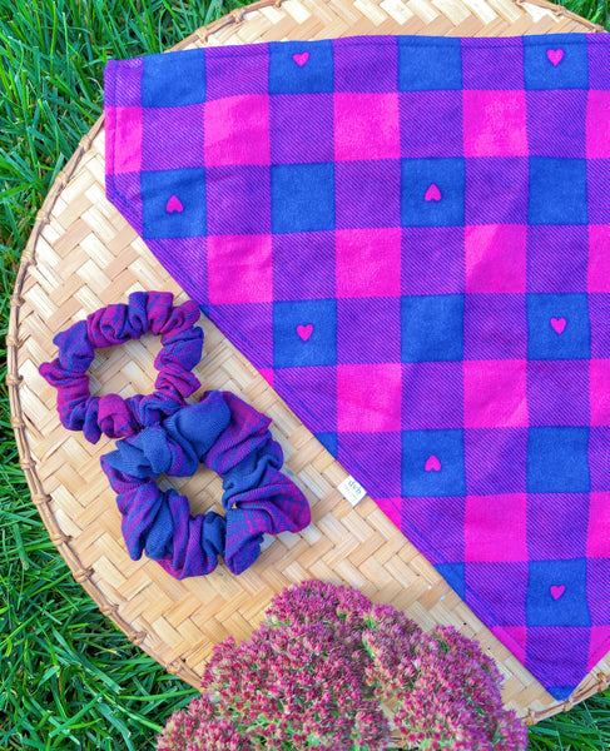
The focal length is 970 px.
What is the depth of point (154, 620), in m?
0.58
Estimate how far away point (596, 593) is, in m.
0.58
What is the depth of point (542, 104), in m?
0.59
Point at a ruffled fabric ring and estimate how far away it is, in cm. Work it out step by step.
Location: (238, 471)
Endpoints: (118, 501), (291, 481)
Apparent span = sqrt((291 - 118)**2 + (501 - 481)**2) = 174 px
Actual span ~ 10.0 cm
Depth = focal length * actual span / apparent span = 970 * 10.0 / 174 = 55.7 cm
